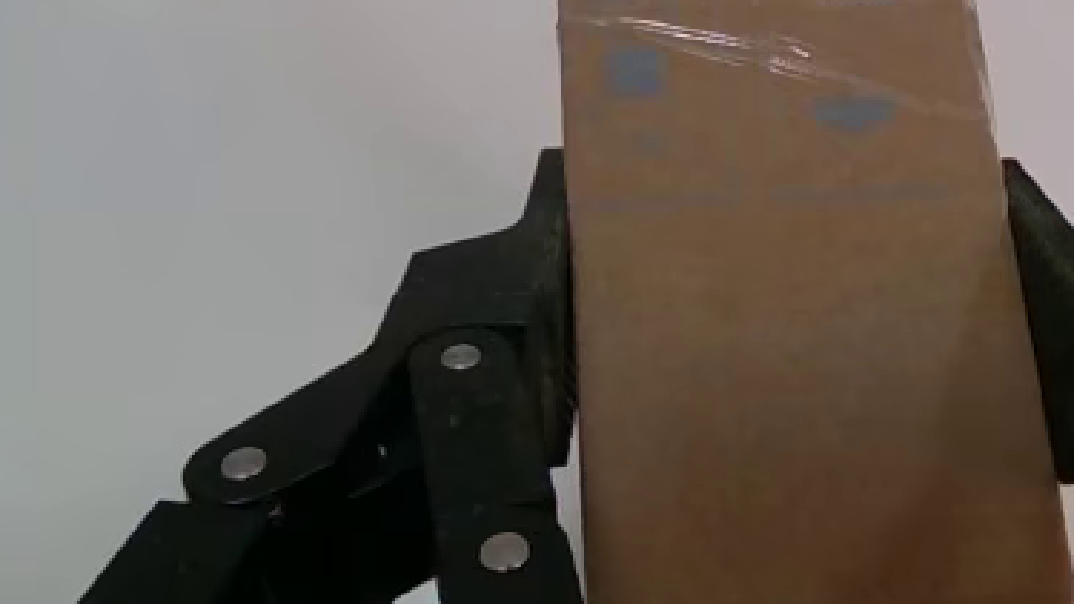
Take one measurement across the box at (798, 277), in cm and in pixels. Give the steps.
Physical size ≈ 4.9 cm
Edge pixels: (578, 289), (1015, 267)
Apparent size = sqrt((1015 - 578)^2 + (289 - 267)^2) = 438 px
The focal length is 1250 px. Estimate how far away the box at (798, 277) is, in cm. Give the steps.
Distance from the camera = focal length * physical size / apparent size = 1250 * 4.9 / 438 = 14.0 cm
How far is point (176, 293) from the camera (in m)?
0.38
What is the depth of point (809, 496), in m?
0.13
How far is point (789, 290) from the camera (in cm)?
13.9
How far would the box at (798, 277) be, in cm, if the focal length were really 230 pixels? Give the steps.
Distance from the camera = focal length * physical size / apparent size = 230 * 4.9 / 438 = 2.6 cm
